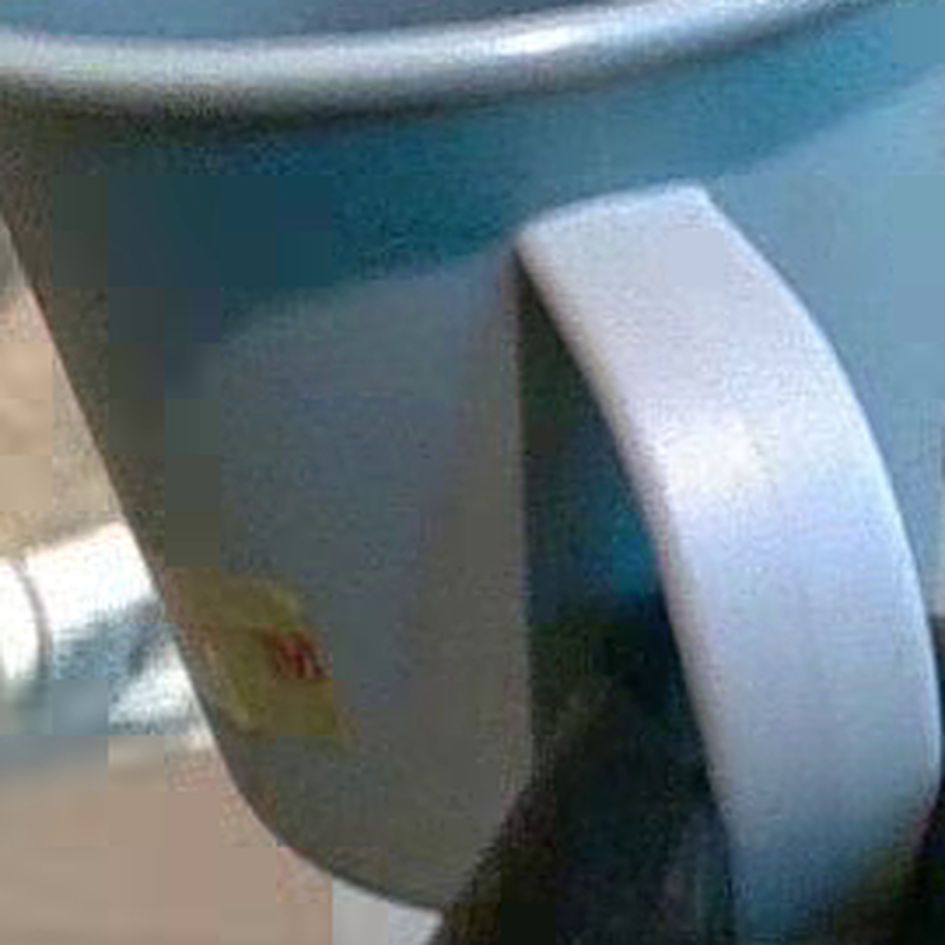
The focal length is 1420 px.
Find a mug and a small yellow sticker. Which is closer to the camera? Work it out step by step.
Mug: at (470, 166), depth ≈ 8.4 cm
Small yellow sticker: at (260, 670), depth ≈ 12.0 cm
Depths: 8.4 < 12.0
Closer to the camera: mug
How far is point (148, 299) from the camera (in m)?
0.096
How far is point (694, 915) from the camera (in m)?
0.067
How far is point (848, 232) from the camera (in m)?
0.106
